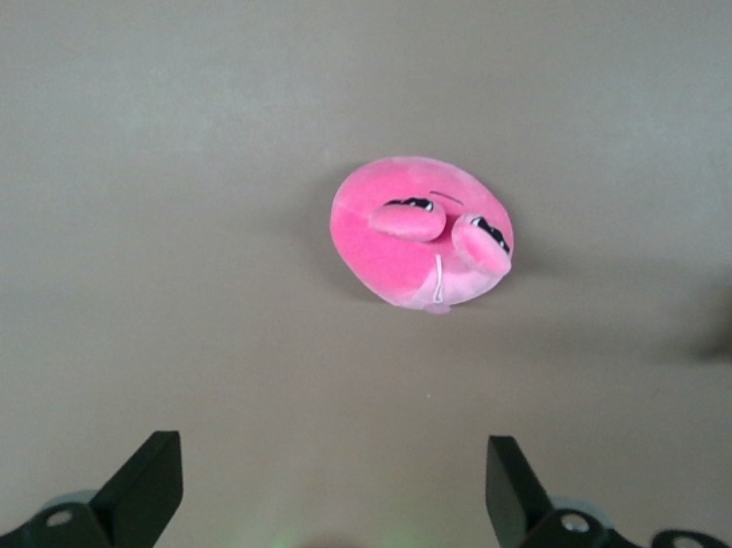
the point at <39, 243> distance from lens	626 millimeters
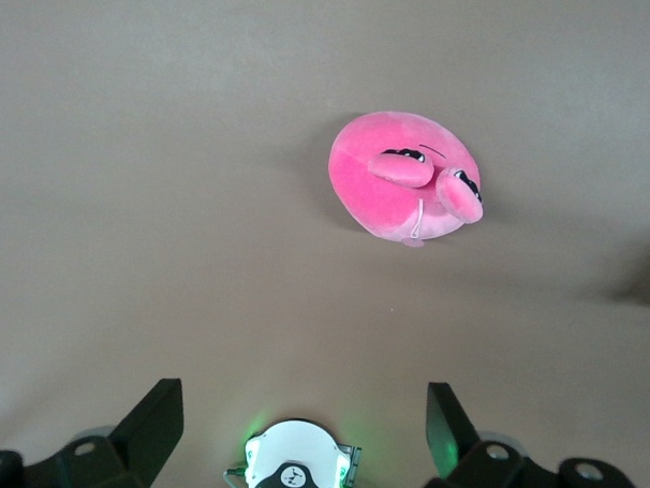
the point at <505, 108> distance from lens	532 millimeters
